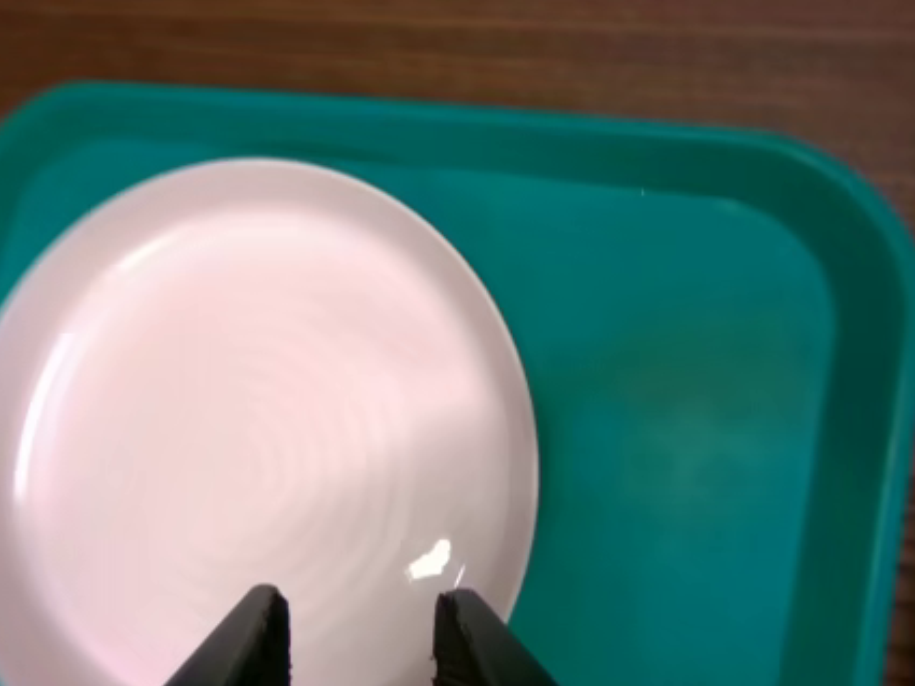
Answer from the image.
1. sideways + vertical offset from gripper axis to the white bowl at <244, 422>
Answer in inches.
1.5 inches left and 1.4 inches down
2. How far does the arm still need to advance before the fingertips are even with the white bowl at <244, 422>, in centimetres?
roughly 12.3 centimetres
